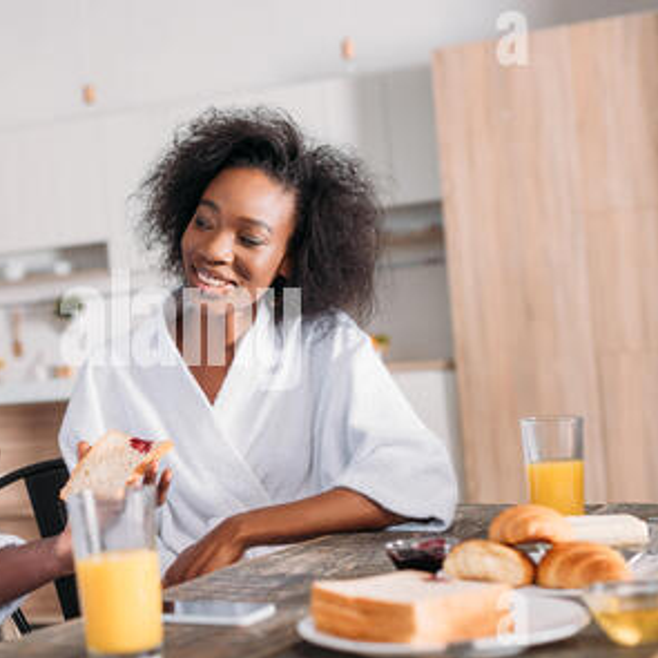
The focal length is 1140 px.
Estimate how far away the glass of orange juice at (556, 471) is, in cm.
156.6
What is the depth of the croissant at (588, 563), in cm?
109.2
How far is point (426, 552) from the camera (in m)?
1.227
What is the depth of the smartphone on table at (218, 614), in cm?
107.4
